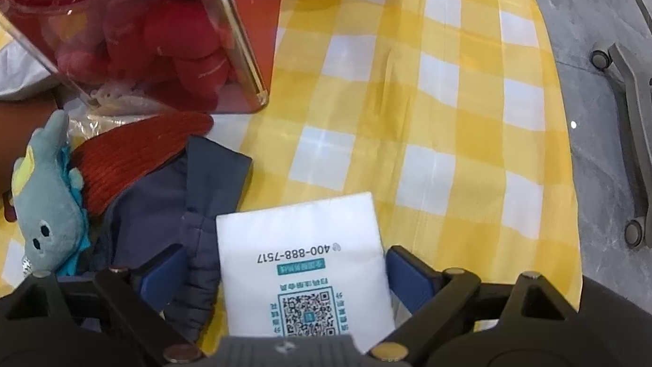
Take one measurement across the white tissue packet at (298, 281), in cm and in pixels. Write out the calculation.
Actual size ≈ 6.3 cm
Edge pixels: (224, 292), (385, 269)
Size in the image = √((385 - 224)² + (292 - 269)²) = 163 px
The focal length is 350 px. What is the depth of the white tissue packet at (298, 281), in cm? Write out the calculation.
Distance = focal length × actual size / size in the image = 350 × 6.3 / 163 = 13.5 cm
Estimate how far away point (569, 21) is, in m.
0.631
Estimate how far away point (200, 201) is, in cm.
16.6
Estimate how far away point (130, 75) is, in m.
0.166
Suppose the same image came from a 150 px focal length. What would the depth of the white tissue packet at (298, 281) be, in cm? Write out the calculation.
Distance = focal length × actual size / size in the image = 150 × 6.3 / 163 = 5.8 cm
